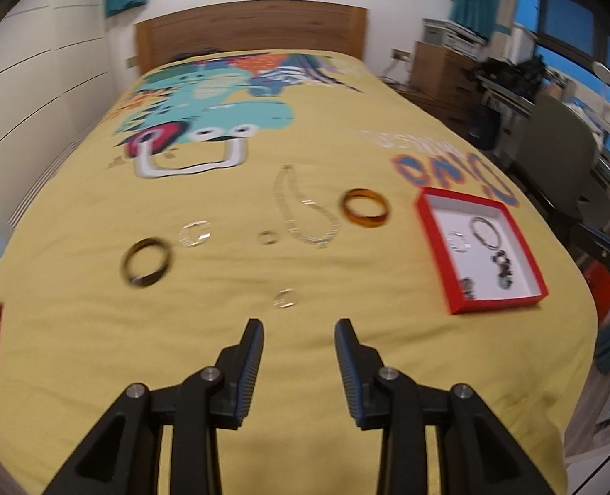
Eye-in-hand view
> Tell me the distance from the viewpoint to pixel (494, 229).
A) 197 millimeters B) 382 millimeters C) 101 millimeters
B
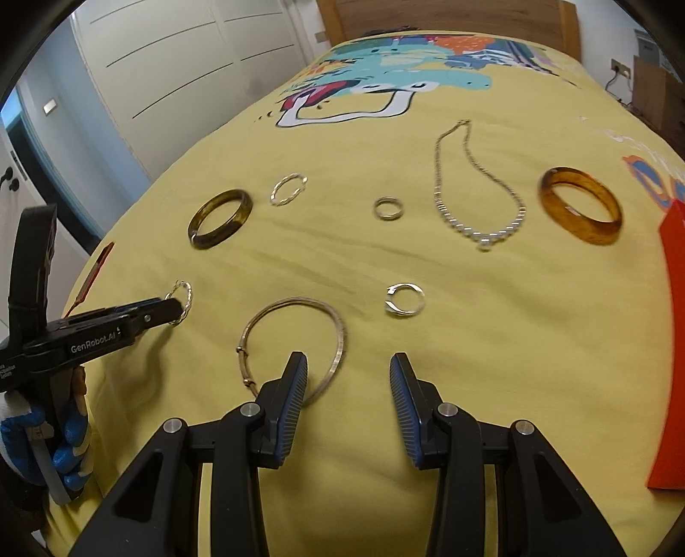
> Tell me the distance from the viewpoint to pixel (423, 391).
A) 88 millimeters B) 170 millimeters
A
